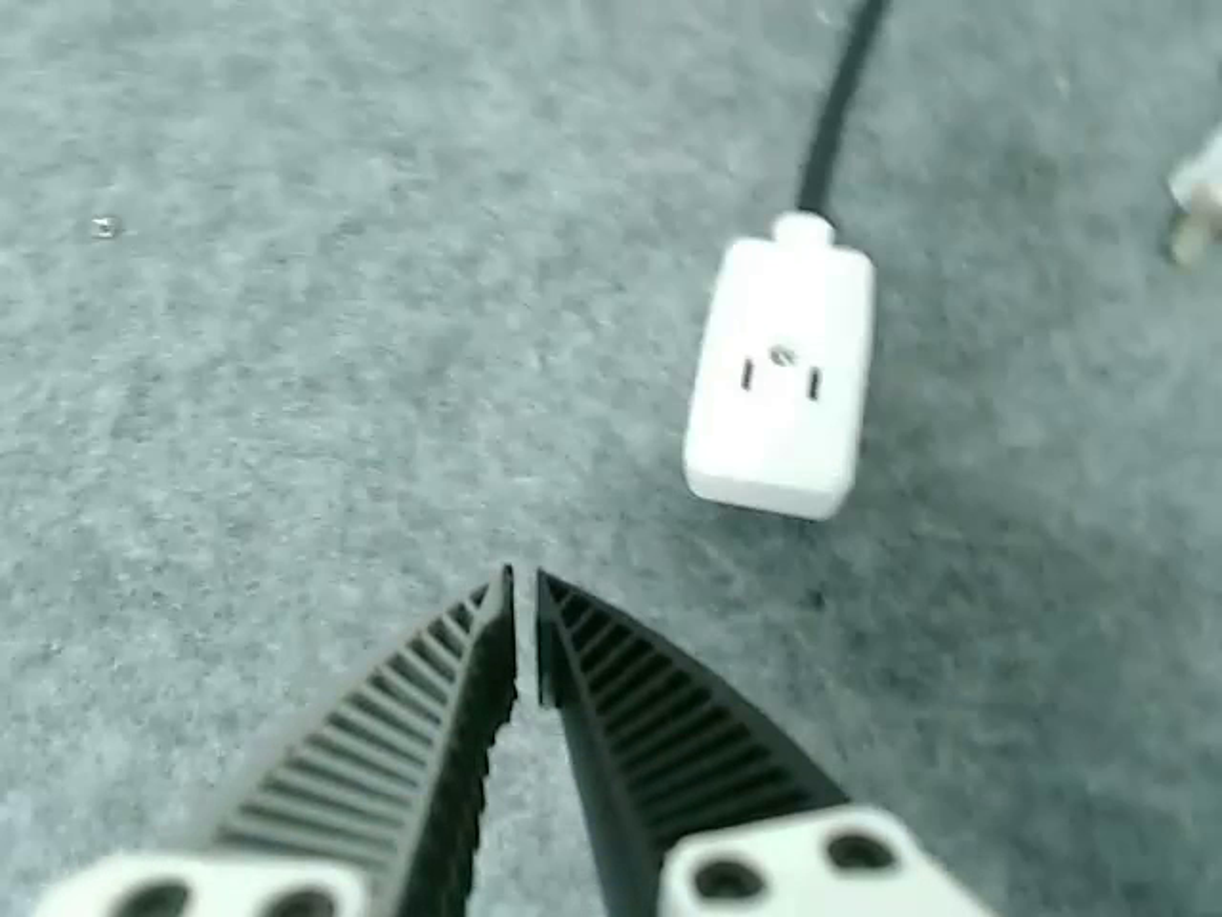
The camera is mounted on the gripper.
Q: I'm about to grab the white outlet socket. How wide is it?
A: 0.030 m
Q: Estimate depth: the white outlet socket.
A: 0.153 m
Q: Give the true size of the white outlet socket along its longest axis.
A: 0.058 m
